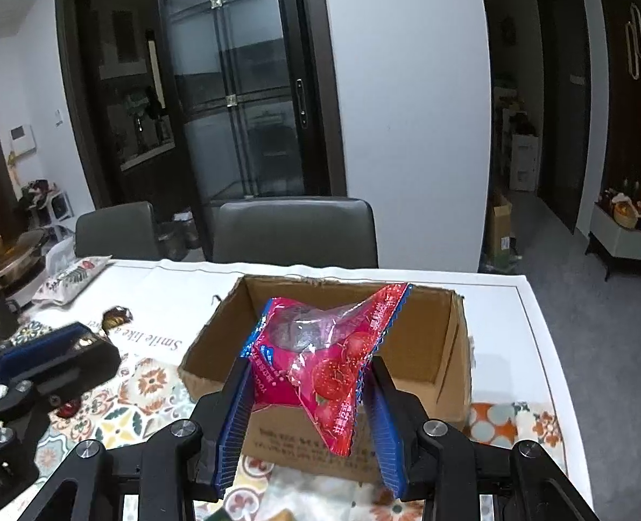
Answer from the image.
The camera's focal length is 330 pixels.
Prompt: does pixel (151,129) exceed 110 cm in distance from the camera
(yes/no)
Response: yes

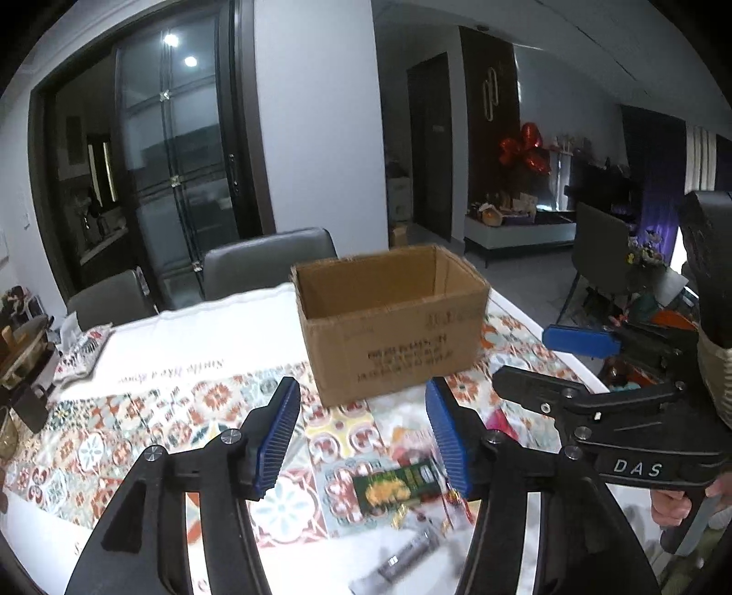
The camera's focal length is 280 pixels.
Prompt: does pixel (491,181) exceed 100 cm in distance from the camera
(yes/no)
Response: yes

